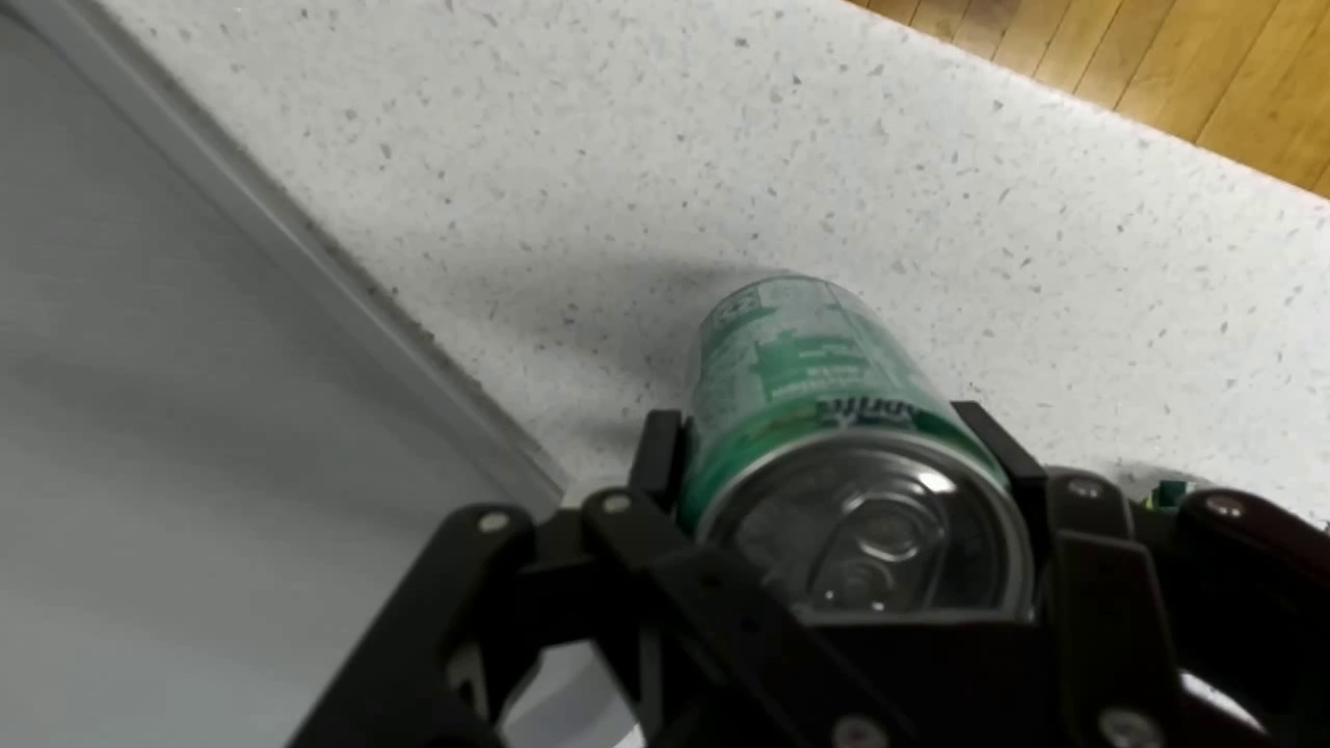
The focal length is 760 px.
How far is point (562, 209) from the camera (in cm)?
20.3
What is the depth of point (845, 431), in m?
0.124
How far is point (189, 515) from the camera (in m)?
0.239
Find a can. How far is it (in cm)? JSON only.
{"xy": [847, 481], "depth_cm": 12.6}
